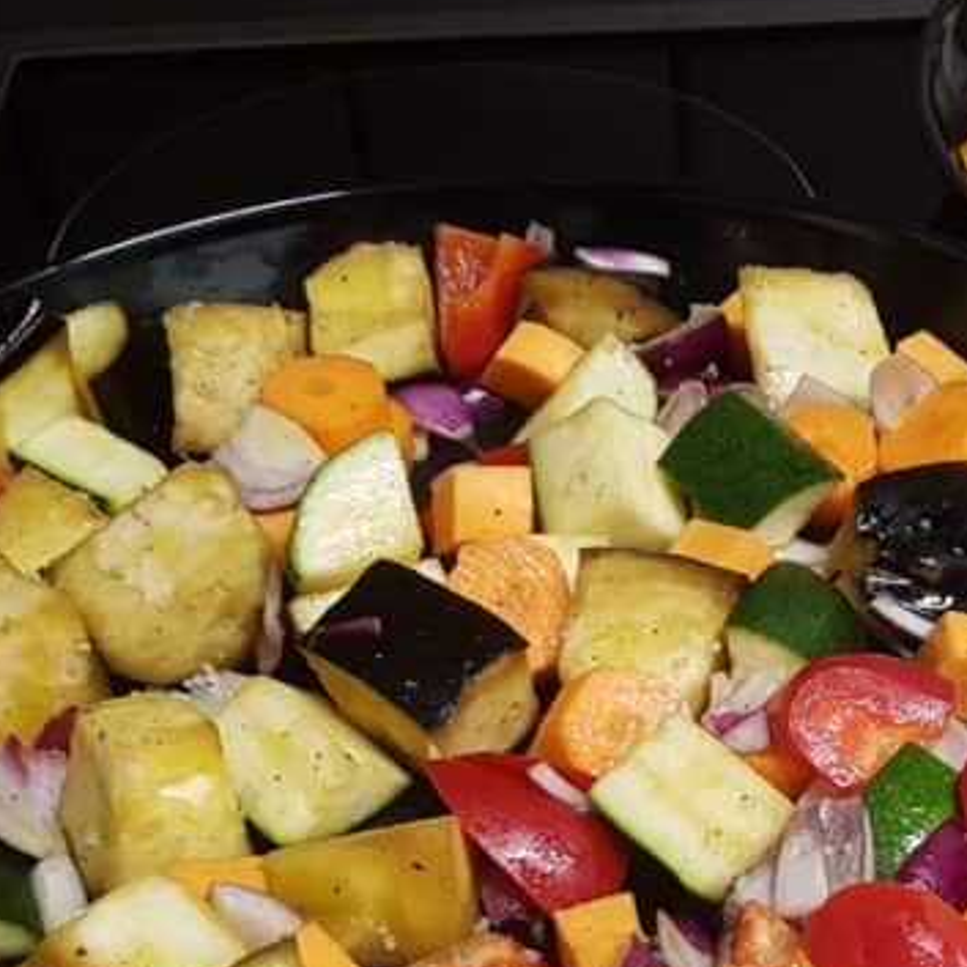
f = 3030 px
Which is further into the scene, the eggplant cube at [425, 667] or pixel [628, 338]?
pixel [628, 338]
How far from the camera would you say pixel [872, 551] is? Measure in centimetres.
55.8
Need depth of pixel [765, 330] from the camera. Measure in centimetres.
60.4
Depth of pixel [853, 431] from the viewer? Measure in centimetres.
59.3
